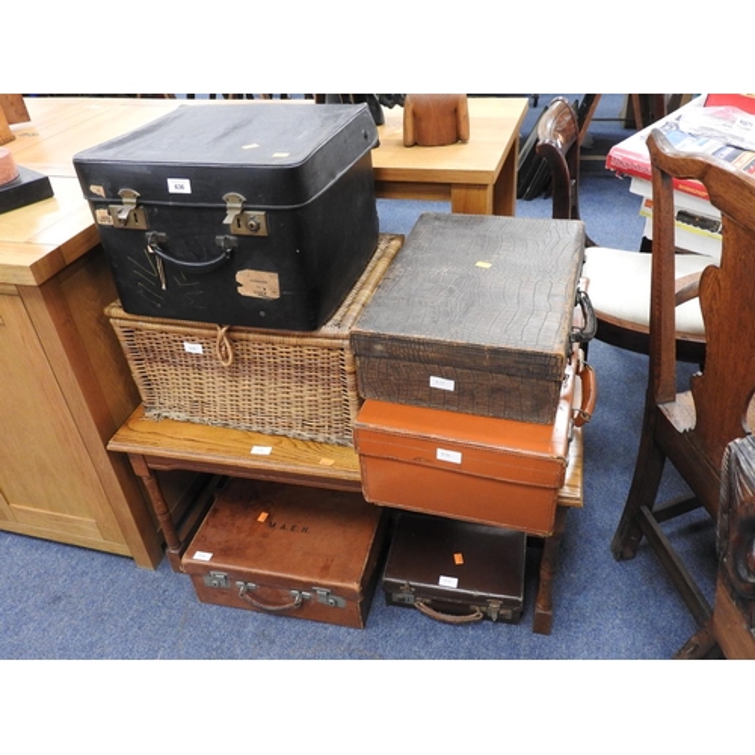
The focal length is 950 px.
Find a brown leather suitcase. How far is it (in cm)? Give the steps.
Location: (474, 316)
Endpoints: (360, 382), (583, 255)
Span in the image = √((583 - 360)² + (382 - 255)²) = 257 px
Physical span ≈ 46.7 cm
Depth = focal length · physical span / span in the image = 950 · 46.7 / 257 = 172.6 cm
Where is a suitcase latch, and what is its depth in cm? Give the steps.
Location: (243, 216)
Endpoints: (224, 198), (266, 234)
Span in the image = √((266 - 224)² + (234 - 198)²) = 55 px
Physical span ≈ 9.8 cm
Depth = focal length · physical span / span in the image = 950 · 9.8 / 55 = 169.3 cm
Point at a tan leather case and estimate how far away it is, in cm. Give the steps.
Location: (465, 462)
Endpoints: (358, 453), (565, 470)
Span in the image = √((565 - 358)² + (470 - 453)²) = 208 px
Physical span ≈ 38.0 cm
Depth = focal length · physical span / span in the image = 950 · 38.0 / 208 = 173.6 cm
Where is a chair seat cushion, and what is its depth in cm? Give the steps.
Location: (634, 286)
Endpoints: (583, 272), (698, 302)
Span in the image = √((698 - 583)² + (302 - 272)²) = 119 px
Physical span ≈ 29.1 cm
Depth = focal length · physical span / span in the image = 950 · 29.1 / 119 = 232.3 cm
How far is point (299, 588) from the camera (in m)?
2.059
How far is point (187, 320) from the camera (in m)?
1.865
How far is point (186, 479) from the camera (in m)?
2.384
